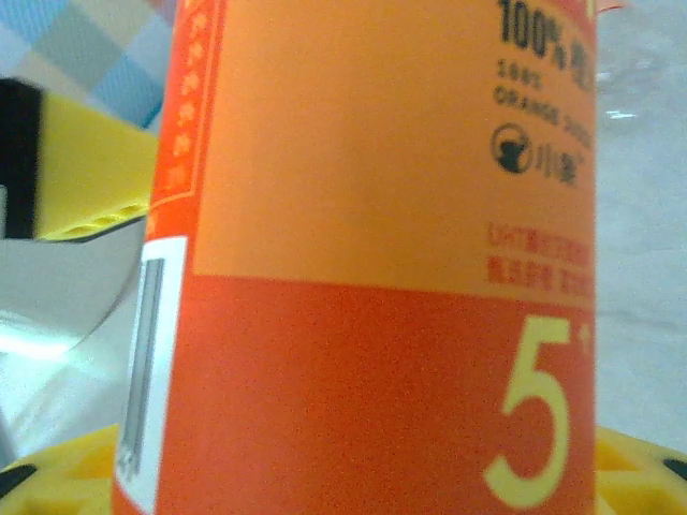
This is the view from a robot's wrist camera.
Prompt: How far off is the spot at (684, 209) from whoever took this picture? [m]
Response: Approximately 0.238 m

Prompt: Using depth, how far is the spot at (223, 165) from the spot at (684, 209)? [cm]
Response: Approximately 28.1 cm

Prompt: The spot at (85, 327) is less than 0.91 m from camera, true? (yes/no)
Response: Yes

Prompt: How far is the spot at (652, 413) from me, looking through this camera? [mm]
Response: Approximately 204 mm

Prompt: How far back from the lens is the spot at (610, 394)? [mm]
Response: Approximately 216 mm

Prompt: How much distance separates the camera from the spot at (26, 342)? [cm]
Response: Approximately 44.5 cm

